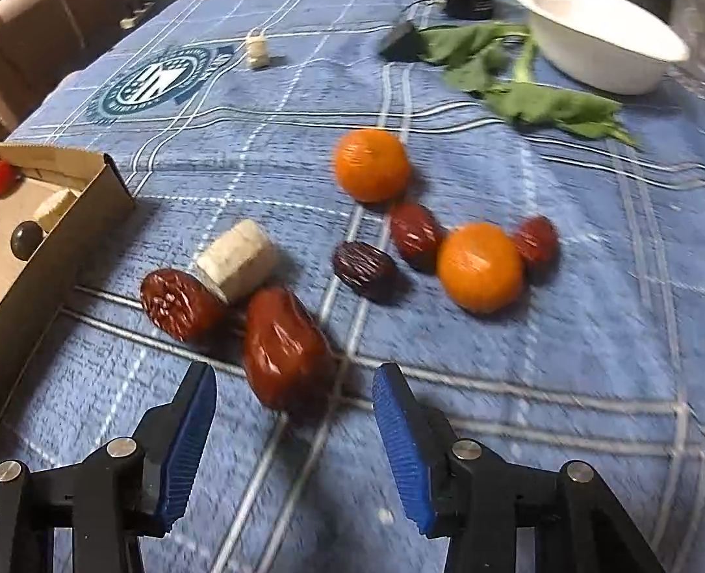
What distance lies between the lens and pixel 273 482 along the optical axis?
12.3 centimetres

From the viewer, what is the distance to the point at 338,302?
0.159m

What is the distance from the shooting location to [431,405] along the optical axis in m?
0.134

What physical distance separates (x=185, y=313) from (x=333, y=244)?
0.229ft

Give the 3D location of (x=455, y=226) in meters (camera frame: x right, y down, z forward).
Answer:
(0.046, -0.026, 0.172)

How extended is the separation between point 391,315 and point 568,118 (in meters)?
0.167

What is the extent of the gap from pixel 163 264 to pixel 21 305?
7.7 cm

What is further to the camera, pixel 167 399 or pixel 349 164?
pixel 349 164

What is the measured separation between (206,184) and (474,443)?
0.188 metres

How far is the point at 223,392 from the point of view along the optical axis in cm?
14.3

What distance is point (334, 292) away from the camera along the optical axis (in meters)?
0.161

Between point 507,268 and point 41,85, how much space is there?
61.14 inches

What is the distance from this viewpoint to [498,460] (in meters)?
0.077

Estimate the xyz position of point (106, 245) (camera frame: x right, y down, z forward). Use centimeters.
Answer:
(-13.5, -2.2, 19.0)

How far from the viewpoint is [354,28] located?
303 millimetres

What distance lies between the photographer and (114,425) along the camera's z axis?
136 mm

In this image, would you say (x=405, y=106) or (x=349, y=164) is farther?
(x=405, y=106)

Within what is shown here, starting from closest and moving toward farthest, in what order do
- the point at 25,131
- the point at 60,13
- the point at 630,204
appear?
the point at 630,204 → the point at 25,131 → the point at 60,13

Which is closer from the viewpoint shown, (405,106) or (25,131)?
(405,106)

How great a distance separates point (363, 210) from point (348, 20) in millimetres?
253

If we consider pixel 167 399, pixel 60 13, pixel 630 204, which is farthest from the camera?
pixel 60 13

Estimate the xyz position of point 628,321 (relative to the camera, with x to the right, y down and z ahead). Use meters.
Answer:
(0.109, 0.015, 0.129)

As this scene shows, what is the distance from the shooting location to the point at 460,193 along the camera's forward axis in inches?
7.18
